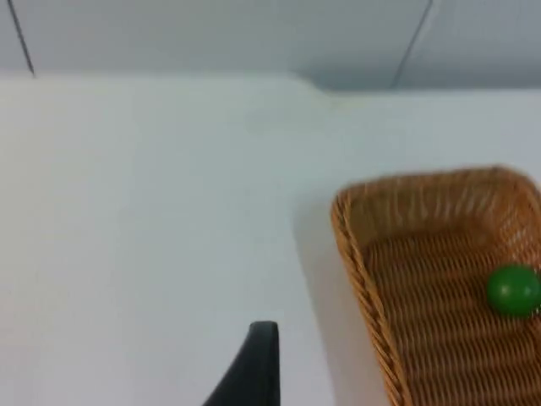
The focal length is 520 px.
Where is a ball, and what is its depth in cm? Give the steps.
Position in the image: (513, 290)
Endpoints: (513, 264), (513, 316)
Size in pixels = 316 - 264 = 52 px
Actual size ~ 4.5 cm
Depth = focal length * actual size / size in pixels = 520 * 4.5 / 52 = 45.0 cm
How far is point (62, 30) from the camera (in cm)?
52.4
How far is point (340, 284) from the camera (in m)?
0.472
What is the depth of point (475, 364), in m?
0.433
